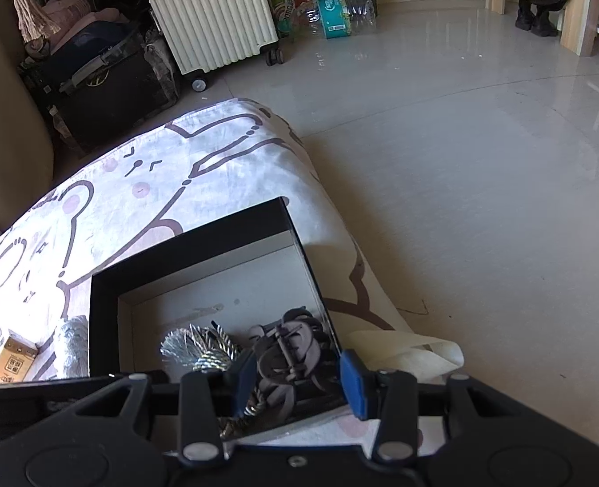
lens-to-point at 554,349 distance (mm) = 351
lens-to-point at 68,126 distance (mm) = 844
lens-to-point at 421,14 distance (mm) = 1182
lens-to-point at 24,201 distance (mm) = 699
